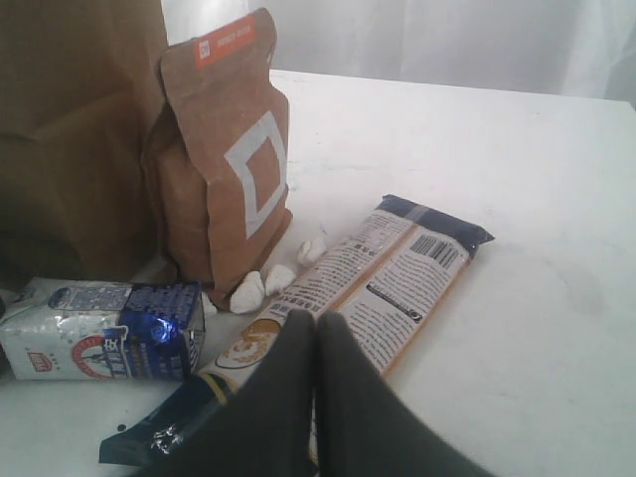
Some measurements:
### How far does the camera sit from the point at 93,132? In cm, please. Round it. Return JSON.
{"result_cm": 31}

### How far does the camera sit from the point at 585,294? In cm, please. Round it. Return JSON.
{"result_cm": 38}

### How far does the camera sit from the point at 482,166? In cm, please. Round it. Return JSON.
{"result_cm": 53}

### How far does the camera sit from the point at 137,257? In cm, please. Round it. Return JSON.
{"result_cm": 39}

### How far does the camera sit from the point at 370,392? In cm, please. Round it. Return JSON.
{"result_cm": 8}

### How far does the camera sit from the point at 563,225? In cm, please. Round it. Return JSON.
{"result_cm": 45}

